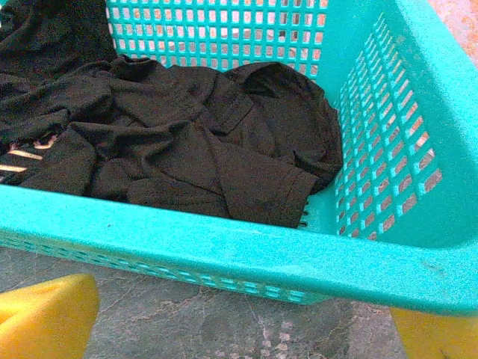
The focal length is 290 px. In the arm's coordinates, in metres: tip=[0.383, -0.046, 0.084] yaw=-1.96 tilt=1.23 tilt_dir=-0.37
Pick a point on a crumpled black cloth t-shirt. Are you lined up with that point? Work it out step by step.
Crumpled black cloth t-shirt: pixel (195, 141)
Where the gripper would land if lowered vertically: (243, 287)
Gap right in the image ≈ -0.035 m
Gap up in the image ≈ 0.120 m
Image right, in the arm's axes = (cos(yaw), sin(yaw)) = (cos(-1.96), sin(-1.96)) = (-0.379, -0.925)
Image up, in the arm's axes = (-sin(yaw), cos(yaw)) = (0.925, -0.379)
Move = gap right · image right + gap up · image up = -0.035 · (-0.379, -0.925) + 0.120 · (0.925, -0.379) = (0.124, -0.013) m
New position = tip + move = (0.383, -0.046) + (0.124, -0.013) = (0.507, -0.059) m
Distance to move = √(0.124² + (-0.013)²) = 0.125 m
Lined up (within 0.02 m)? 0.125 ≥ 0.02, so no
